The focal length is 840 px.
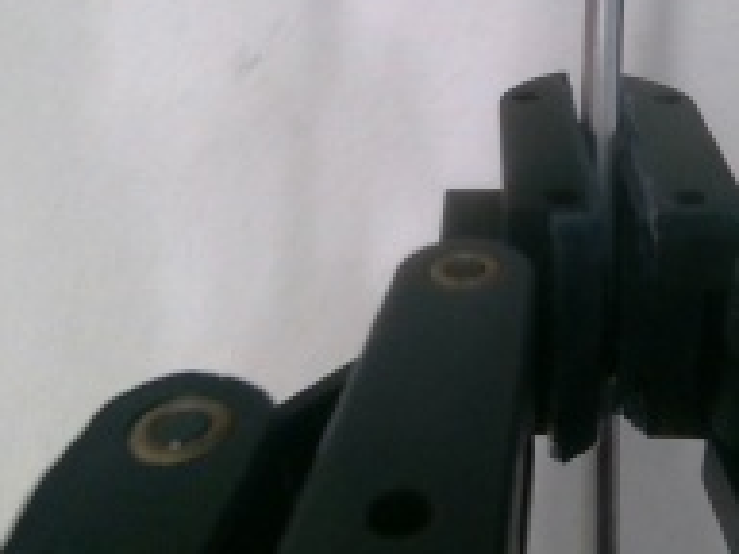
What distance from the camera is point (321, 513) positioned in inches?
2.23

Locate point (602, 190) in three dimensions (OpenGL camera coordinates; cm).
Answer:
(2.8, 1.0, -9.8)

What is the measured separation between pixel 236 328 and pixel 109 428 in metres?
0.082

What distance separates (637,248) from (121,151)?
9.8 centimetres

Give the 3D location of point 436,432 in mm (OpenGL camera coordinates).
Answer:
(5, -11, -62)

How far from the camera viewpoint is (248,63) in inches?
5.91

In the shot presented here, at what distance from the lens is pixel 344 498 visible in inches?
2.26

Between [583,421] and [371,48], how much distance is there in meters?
0.083

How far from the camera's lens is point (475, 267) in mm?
84

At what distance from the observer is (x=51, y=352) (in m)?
0.154

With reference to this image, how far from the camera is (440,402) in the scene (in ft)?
0.213

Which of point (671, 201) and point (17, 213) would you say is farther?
point (17, 213)

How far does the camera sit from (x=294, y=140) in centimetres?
15.0

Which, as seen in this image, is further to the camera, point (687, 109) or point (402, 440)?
point (687, 109)

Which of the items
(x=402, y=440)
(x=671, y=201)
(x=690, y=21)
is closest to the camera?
(x=402, y=440)

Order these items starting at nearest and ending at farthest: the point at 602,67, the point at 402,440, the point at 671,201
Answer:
1. the point at 402,440
2. the point at 671,201
3. the point at 602,67

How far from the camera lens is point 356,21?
0.488ft

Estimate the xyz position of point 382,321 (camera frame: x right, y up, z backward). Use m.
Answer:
(0.002, -0.004, -0.075)

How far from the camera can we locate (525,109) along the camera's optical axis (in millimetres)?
109

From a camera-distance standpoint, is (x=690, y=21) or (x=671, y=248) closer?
(x=671, y=248)

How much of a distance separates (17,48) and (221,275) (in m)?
0.052

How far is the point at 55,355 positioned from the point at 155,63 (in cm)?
5.2
